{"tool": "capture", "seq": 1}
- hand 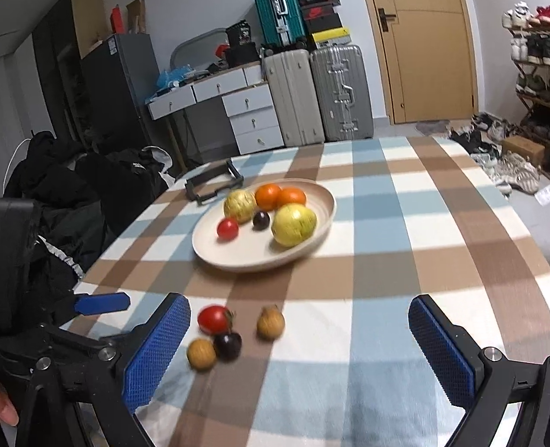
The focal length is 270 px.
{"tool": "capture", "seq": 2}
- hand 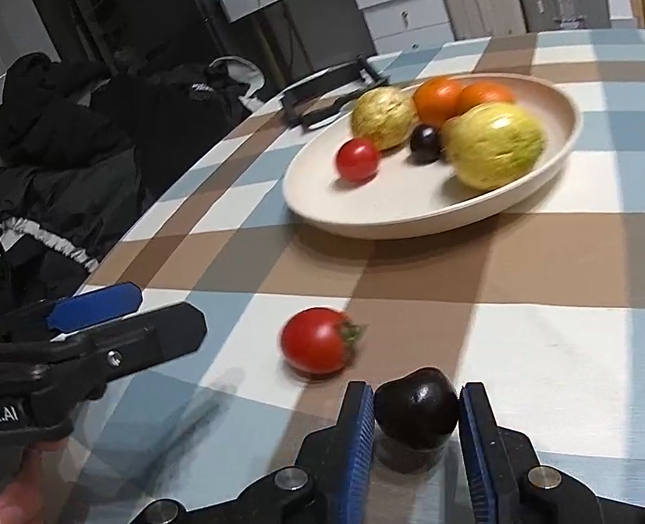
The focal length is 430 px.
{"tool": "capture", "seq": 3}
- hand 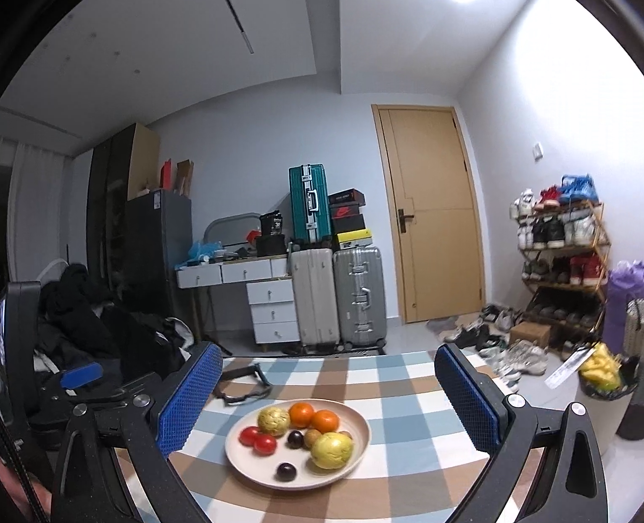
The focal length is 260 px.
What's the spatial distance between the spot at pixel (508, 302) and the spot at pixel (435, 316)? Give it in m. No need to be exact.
0.8 m.
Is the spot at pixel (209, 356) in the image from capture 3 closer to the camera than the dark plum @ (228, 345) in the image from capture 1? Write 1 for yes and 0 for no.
1
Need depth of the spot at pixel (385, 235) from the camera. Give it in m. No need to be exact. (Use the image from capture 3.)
2.6 m.
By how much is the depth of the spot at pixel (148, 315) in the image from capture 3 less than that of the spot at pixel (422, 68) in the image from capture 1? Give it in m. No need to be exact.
0.9 m.
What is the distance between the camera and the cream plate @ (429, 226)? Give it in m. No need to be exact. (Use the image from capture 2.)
0.2 m.
